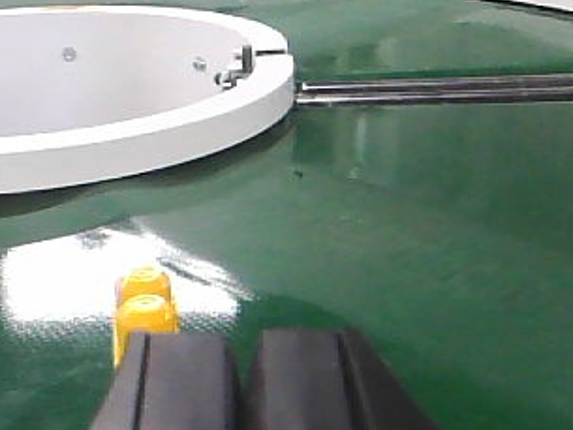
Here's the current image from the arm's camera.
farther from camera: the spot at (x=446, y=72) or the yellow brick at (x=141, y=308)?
The spot at (x=446, y=72)
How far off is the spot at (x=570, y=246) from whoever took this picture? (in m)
0.603 metres
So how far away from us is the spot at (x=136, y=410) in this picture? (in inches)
3.9 inches
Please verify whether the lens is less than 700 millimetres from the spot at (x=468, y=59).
No
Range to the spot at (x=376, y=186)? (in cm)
70.6 centimetres
